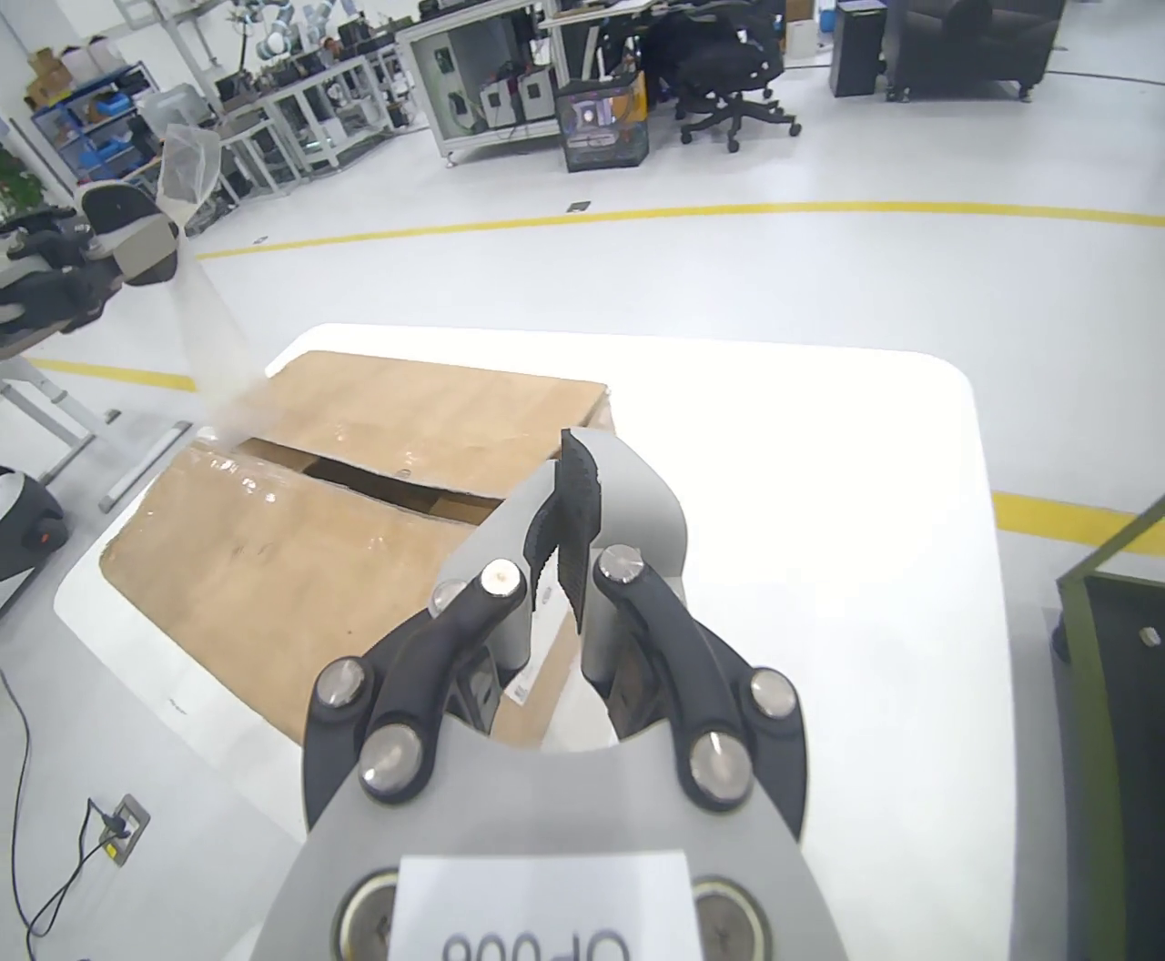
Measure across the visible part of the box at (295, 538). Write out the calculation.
Real size ≈ 23.7 cm
Edges: (186, 651), (464, 367)
Size in pixels = √((464 − 186)² + (651 − 367)²) = 397 px
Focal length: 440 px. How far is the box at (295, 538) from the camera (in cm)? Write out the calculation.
Depth = focal length × real size / size in pixels = 440 × 23.7 / 397 = 26.3 cm
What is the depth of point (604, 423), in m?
0.28
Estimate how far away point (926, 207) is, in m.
1.62
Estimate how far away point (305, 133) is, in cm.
388.3
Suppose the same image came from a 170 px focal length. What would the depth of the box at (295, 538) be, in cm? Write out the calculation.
Depth = focal length × real size / size in pixels = 170 × 23.7 / 397 = 10.1 cm
